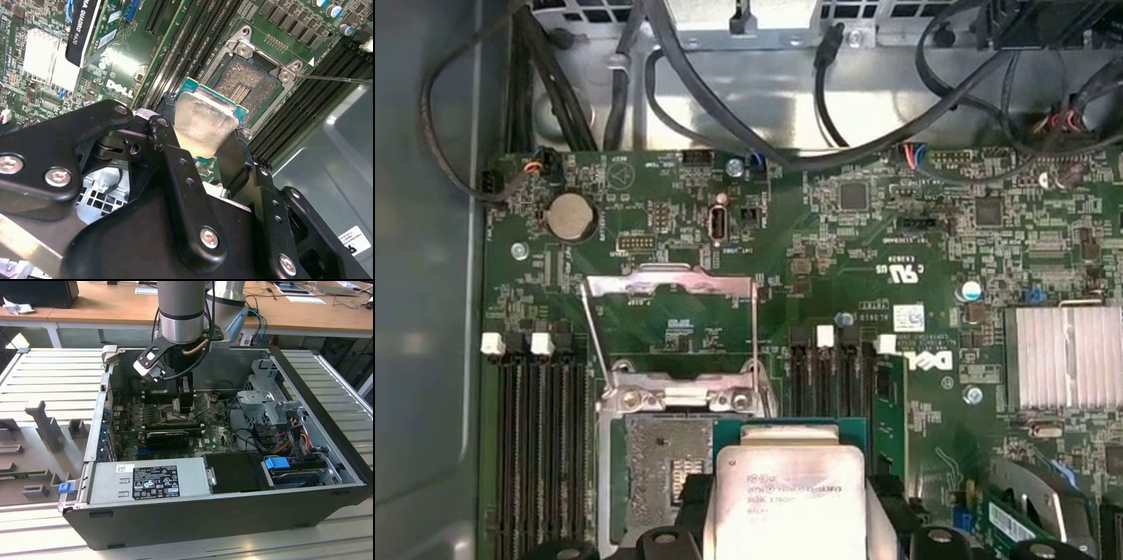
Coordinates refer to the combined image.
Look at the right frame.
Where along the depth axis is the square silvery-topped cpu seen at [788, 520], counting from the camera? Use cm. 15.2 cm.
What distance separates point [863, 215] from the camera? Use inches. 9.2 in.
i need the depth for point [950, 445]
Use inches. 8.9 in.
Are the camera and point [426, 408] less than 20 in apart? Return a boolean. True
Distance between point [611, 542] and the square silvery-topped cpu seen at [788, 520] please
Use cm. 11.0 cm.
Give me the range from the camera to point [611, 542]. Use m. 0.227 m.
